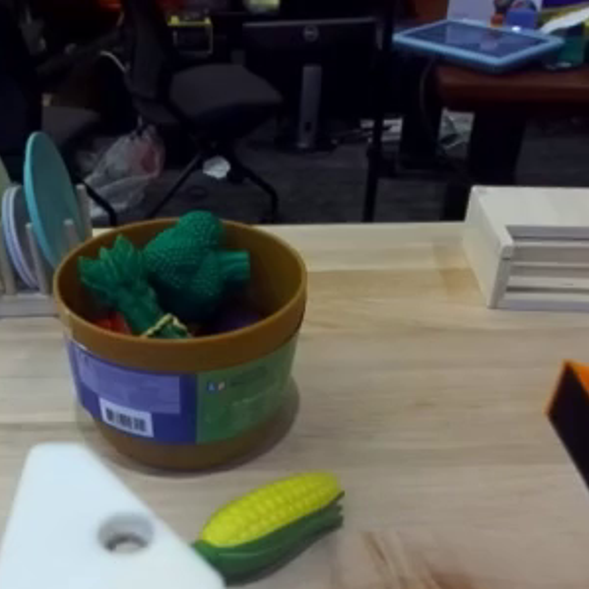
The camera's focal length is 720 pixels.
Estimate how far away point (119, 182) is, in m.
2.79
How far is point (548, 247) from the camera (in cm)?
52.6
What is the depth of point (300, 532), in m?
0.35
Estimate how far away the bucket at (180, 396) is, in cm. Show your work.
Physical size ≈ 11.9 cm
Edge pixels: (67, 343), (294, 343)
Apparent size = 294 - 67 = 227 px
Depth = focal length * physical size / apparent size = 720 * 11.9 / 227 = 37.7 cm
